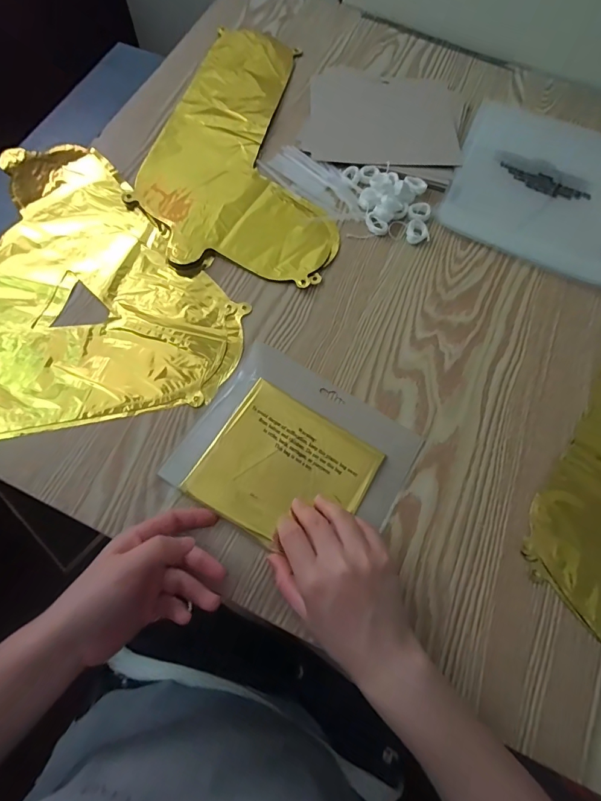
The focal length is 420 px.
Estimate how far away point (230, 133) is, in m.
0.533
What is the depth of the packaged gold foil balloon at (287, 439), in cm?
39.1
